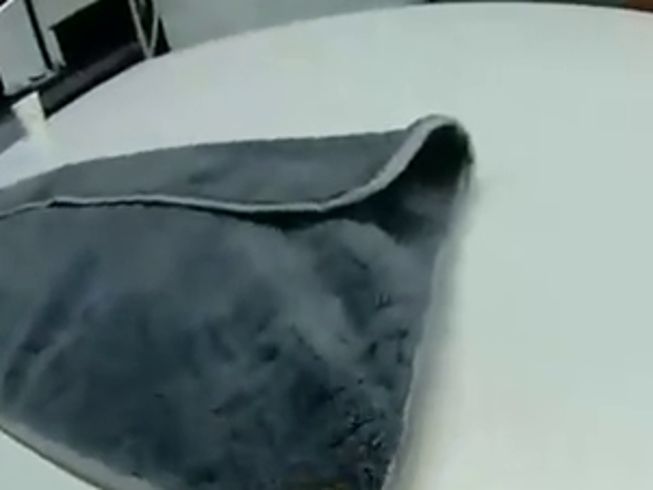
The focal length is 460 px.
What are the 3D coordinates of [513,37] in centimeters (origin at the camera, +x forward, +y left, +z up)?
(55.4, -24.8, 29.5)

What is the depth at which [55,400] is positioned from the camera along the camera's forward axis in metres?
0.181

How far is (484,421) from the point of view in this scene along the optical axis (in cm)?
13.5

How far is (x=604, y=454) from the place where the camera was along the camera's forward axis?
0.112 metres

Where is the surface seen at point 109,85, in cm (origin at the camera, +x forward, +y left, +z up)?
(106.9, 57.5, 43.0)

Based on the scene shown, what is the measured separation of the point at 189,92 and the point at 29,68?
4.822 meters

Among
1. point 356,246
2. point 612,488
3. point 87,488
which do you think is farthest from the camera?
point 356,246

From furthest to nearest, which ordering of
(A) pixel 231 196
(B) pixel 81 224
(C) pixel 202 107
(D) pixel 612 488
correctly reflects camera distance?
(C) pixel 202 107, (B) pixel 81 224, (A) pixel 231 196, (D) pixel 612 488

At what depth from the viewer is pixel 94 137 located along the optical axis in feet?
1.955

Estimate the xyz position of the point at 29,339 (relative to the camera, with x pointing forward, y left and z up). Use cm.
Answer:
(22.1, 17.3, -4.8)

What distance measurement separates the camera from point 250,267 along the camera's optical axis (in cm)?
21.9

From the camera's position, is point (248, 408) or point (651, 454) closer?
point (651, 454)

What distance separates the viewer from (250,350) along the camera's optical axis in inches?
7.05

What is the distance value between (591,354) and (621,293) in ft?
0.125

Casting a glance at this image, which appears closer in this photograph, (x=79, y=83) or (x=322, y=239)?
(x=322, y=239)

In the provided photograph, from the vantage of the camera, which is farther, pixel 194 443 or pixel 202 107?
pixel 202 107

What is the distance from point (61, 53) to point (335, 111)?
4261mm

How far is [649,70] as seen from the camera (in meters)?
0.396

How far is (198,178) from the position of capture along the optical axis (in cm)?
30.4

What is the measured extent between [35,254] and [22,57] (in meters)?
5.182

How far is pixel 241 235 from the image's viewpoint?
9.50 inches

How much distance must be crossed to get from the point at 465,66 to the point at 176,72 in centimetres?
61.5

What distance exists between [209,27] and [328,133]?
274.4 cm
